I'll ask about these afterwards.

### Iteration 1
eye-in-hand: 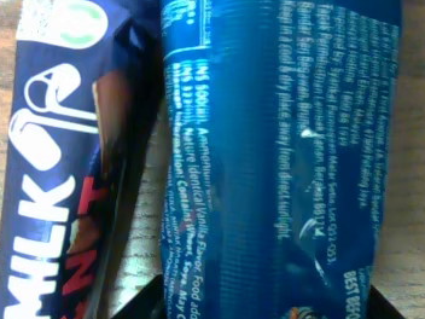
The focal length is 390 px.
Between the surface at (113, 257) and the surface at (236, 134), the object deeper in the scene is the surface at (113, 257).
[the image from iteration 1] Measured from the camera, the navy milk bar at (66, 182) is 3.1 inches away.

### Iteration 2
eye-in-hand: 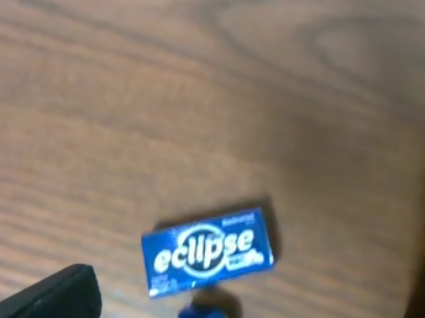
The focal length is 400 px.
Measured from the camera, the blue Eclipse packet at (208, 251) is 9.9 inches away.
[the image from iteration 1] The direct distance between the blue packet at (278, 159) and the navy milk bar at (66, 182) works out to 1.7 inches.
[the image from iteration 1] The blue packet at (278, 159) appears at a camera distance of 2.5 inches.
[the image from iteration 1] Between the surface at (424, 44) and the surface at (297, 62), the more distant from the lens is the surface at (424, 44).
